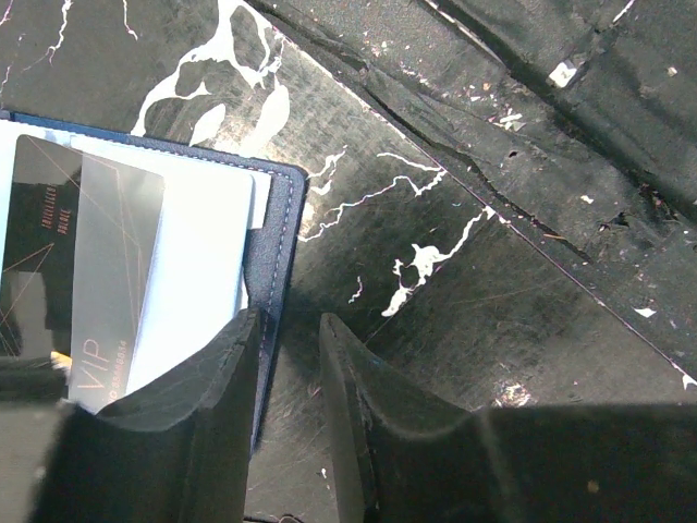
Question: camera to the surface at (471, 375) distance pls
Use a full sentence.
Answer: The distance from the camera to the surface at (471, 375) is 151 millimeters.

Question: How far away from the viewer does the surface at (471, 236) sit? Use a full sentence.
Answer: The z-distance from the camera to the surface at (471, 236) is 142 millimeters.

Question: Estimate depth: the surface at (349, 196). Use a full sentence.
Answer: The depth at the surface at (349, 196) is 143 millimeters.

